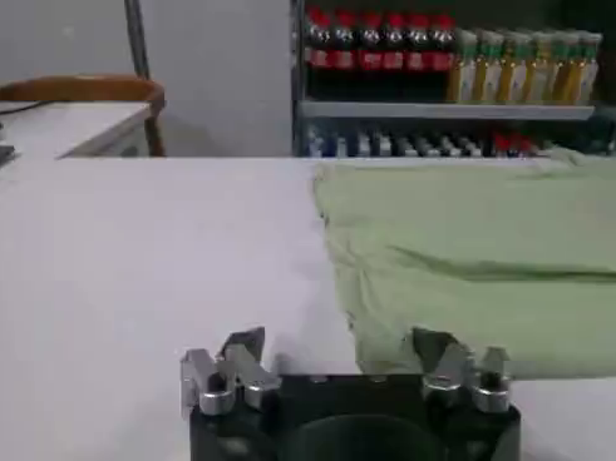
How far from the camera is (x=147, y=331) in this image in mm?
254

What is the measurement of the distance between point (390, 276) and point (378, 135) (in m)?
1.15

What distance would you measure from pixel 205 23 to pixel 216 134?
0.45m

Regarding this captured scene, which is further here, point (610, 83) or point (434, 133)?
point (434, 133)

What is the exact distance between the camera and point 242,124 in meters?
1.83

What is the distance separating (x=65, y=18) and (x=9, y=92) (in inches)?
19.25

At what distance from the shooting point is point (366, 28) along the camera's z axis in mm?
1178

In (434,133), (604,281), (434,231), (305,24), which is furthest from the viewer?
(434,133)

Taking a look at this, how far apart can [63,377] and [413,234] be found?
276 mm

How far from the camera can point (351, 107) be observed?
3.963 ft

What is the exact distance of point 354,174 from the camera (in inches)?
19.59

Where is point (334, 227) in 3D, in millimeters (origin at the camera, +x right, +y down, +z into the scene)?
(24, -3, 375)

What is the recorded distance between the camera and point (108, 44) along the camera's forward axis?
5.540ft

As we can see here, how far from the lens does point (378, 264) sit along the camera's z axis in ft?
1.05

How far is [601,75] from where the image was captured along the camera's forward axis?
1219 mm

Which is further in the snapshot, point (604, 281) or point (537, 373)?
point (604, 281)

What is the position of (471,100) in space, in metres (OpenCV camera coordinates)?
(0.494, -0.392, 1.243)

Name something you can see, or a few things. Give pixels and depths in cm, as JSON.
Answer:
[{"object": "shirt", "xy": [516, 237], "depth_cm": 36.0}]
